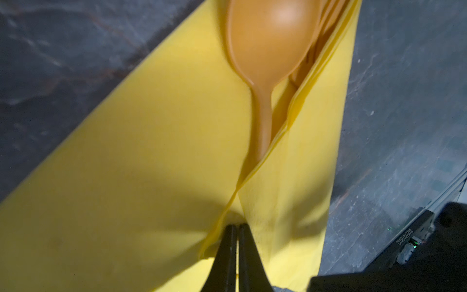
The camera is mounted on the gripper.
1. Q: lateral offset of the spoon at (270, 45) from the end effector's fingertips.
right 1.5 centimeters
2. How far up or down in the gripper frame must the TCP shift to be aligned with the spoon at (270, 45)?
up 9.0 centimeters
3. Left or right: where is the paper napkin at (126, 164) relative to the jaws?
left
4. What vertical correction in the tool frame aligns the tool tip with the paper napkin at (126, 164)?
up 5.2 centimeters
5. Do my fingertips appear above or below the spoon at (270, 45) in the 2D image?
below
